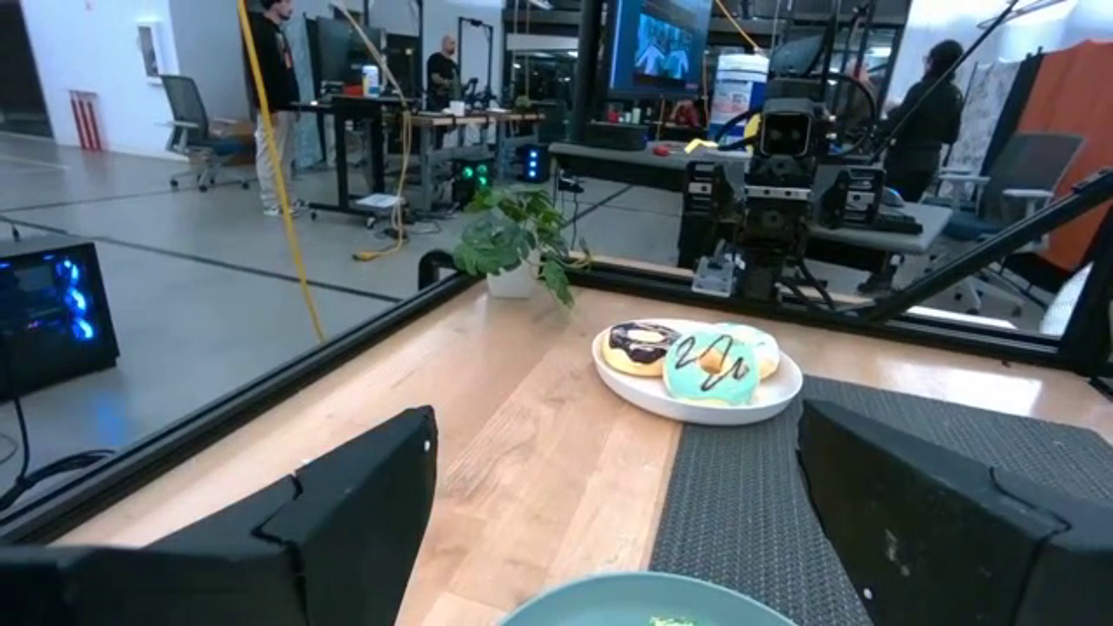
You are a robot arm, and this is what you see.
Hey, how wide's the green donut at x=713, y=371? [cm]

8.1cm

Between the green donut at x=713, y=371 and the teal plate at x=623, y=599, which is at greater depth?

The green donut

